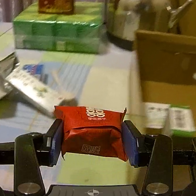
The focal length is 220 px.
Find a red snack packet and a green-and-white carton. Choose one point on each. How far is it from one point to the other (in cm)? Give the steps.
Red snack packet: pixel (93, 130), depth ≈ 12.9 cm
Green-and-white carton: pixel (181, 117), depth ≈ 24.9 cm
Gap across the image ≈ 11.0 cm
Depth gap = 24.9 − 12.9 = 12.0 cm
Total distance = √(gap across the image² + depth gap²) = √(11.0² + 12.0²) = 16.3 cm
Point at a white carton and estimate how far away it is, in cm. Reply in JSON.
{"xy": [156, 114], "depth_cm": 38.9}
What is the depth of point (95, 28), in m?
0.599
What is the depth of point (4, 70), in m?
0.461
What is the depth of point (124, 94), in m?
0.486
